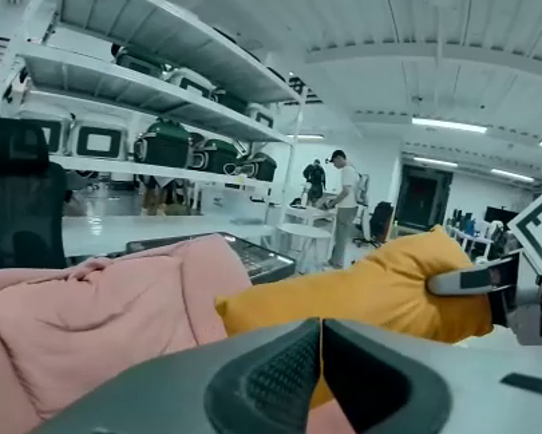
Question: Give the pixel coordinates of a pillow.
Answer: (374, 292)

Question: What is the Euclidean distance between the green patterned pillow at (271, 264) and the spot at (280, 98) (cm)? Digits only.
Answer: can't see any green patterned pillow

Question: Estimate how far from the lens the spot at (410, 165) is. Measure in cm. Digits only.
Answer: 455

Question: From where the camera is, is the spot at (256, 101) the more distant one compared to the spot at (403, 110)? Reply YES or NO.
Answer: NO

